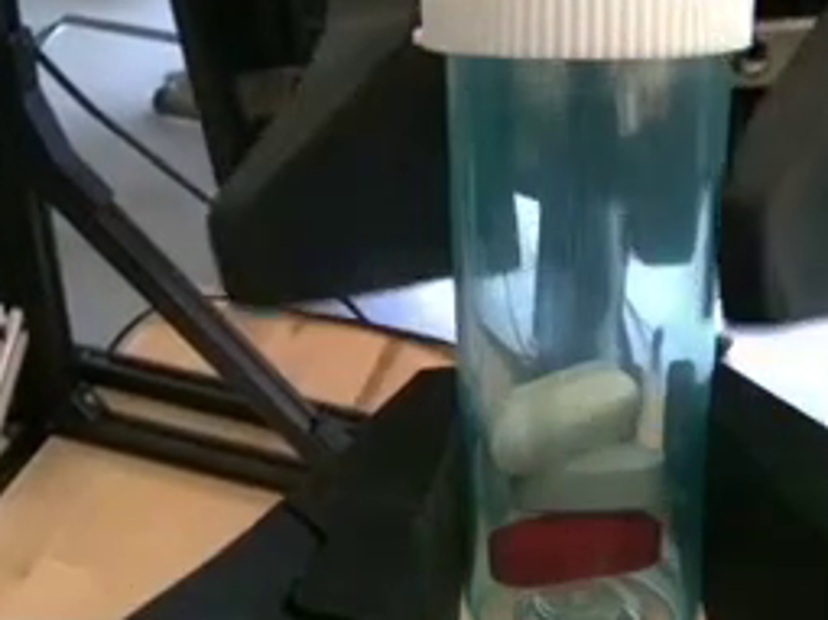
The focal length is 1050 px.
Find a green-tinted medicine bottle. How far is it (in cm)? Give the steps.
Pixel: (576, 322)
Edge pixels: (456, 329), (715, 329)
Apparent span = 715 - 456 = 259 px
Actual span ~ 2.2 cm
Distance from the camera = focal length * actual span / apparent span = 1050 * 2.2 / 259 = 8.9 cm
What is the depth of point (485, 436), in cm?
8.9
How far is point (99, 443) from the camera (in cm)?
72.2
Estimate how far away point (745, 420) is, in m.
0.091
